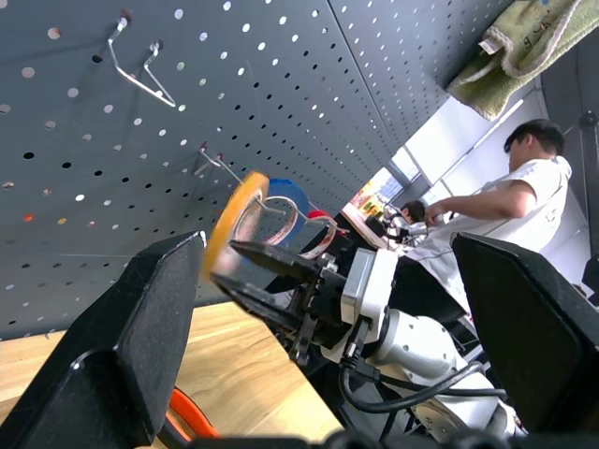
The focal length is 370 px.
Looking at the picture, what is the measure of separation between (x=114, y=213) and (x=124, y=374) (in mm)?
278

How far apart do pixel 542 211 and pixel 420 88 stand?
2.298 feet

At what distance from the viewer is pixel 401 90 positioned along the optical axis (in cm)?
56.2

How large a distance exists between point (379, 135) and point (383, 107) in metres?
0.080

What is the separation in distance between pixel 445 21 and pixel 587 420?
0.548 meters

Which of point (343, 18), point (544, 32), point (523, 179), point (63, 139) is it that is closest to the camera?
point (63, 139)

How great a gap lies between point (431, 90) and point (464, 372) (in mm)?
507

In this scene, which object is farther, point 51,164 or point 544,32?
point 544,32

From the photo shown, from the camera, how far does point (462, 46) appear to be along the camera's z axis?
0.597 m

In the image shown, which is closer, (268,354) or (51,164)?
(51,164)

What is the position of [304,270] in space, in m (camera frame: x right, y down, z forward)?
(0.005, 0.035, 0.285)

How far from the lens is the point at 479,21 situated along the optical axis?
1.877 feet

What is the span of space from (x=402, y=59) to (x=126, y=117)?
0.381 m

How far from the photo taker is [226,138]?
0.343 metres

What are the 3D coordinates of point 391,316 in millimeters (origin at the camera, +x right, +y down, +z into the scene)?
(79, 78, 312)

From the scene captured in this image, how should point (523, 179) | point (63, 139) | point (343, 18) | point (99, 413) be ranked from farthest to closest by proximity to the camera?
point (523, 179) → point (343, 18) → point (63, 139) → point (99, 413)

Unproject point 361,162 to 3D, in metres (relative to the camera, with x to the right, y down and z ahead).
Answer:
(0.114, -0.115, 0.667)

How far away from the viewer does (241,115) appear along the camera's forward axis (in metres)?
0.334

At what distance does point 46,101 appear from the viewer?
0.670 feet

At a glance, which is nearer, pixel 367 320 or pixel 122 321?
pixel 122 321

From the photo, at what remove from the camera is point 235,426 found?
1.443 ft

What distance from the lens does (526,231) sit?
105.6 cm

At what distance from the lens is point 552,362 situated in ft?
0.219
